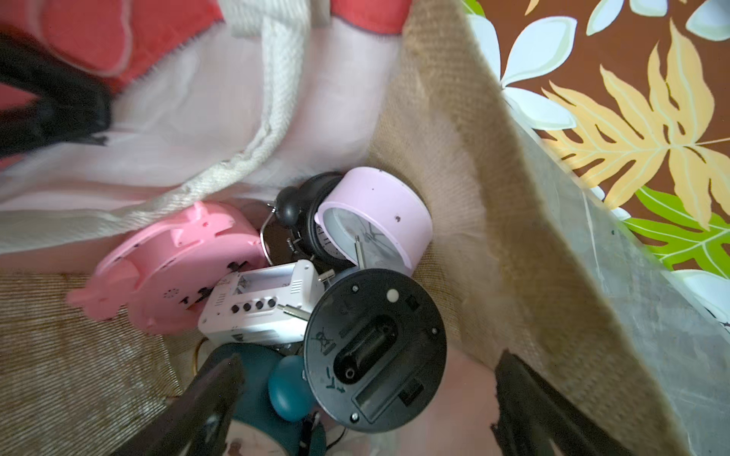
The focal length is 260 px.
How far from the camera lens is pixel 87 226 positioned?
120 mm

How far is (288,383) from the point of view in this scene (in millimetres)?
163

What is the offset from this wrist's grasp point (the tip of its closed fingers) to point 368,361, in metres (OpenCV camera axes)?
(0.003, 0.022, 0.053)

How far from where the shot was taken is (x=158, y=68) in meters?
0.088

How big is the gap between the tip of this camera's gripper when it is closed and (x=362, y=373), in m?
0.059

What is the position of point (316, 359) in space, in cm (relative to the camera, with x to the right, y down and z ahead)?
(-2.6, 7.0, 14.5)

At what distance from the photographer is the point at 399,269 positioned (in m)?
0.179

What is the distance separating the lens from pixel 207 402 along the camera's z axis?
77 mm

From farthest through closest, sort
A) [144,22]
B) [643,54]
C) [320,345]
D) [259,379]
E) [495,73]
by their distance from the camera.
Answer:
[495,73], [643,54], [259,379], [320,345], [144,22]

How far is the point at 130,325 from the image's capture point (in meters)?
0.187

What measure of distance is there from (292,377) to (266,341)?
0.040m

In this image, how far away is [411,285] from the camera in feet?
0.520

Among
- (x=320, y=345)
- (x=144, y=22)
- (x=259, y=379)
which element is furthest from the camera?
(x=259, y=379)

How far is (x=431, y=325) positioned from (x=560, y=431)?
9.7 centimetres

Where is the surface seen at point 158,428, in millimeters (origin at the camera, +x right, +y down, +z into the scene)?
(-51, 47, 64)

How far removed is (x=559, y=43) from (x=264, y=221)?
1.329 ft

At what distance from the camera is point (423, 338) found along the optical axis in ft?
0.505

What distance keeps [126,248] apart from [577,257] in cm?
20.6

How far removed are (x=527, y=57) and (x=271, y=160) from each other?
383 millimetres

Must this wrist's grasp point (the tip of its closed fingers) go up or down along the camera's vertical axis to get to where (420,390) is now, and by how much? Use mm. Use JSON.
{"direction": "down", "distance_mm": 38}

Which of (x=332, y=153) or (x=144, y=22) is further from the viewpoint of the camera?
(x=332, y=153)

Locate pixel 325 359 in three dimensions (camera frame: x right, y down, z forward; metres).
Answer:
(-0.021, 0.070, 0.145)

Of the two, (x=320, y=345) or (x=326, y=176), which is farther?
(x=326, y=176)

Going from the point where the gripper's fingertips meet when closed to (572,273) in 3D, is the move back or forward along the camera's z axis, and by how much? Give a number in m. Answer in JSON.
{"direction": "back", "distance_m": 0.020}

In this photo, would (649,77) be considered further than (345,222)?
Yes

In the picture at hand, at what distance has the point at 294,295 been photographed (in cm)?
18.9

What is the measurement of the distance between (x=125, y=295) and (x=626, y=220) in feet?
2.043
